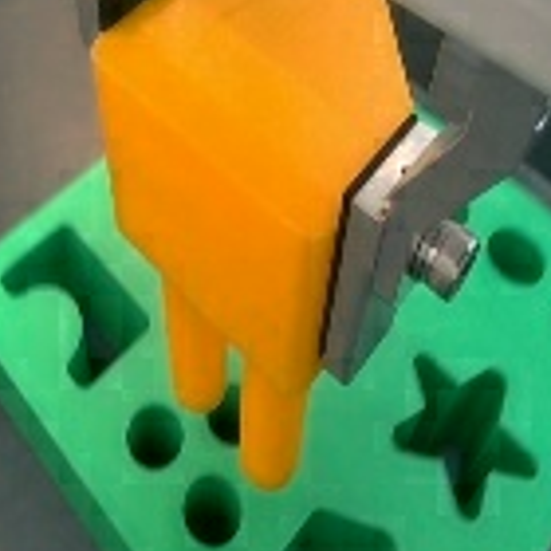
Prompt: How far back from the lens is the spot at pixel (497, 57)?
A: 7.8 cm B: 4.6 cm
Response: A

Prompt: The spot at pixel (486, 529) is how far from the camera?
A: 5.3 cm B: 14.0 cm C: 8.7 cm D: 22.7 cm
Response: D

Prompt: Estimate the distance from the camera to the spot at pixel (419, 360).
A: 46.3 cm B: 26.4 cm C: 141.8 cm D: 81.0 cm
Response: B

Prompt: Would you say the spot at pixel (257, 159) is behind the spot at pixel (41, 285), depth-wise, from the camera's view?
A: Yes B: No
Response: B

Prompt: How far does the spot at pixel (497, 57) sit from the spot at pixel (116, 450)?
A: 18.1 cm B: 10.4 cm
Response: A

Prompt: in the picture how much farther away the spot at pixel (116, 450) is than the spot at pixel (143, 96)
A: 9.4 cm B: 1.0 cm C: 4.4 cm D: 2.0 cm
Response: A

